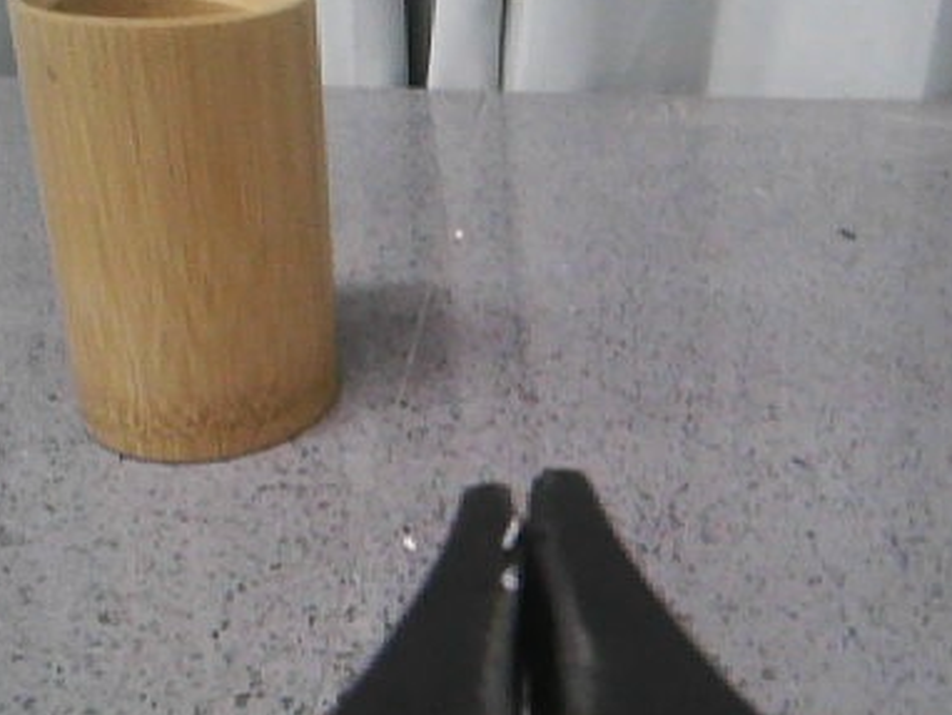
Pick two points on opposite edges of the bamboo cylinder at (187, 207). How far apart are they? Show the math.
Actual size ≈ 7.3 cm
Endpoints: (48, 225), (325, 190)
Size in pixels = sqrt((325 - 48)^2 + (225 - 190)^2) = 279 px
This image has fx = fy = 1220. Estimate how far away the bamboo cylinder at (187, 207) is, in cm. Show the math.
Depth = focal length * actual size / size in pixels = 1220 * 7.3 / 279 = 31.9 cm
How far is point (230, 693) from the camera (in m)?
0.27
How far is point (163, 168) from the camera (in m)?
0.31
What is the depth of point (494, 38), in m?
0.69
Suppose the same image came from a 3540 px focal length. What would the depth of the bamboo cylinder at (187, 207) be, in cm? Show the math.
Depth = focal length * actual size / size in pixels = 3540 * 7.3 / 279 = 92.6 cm
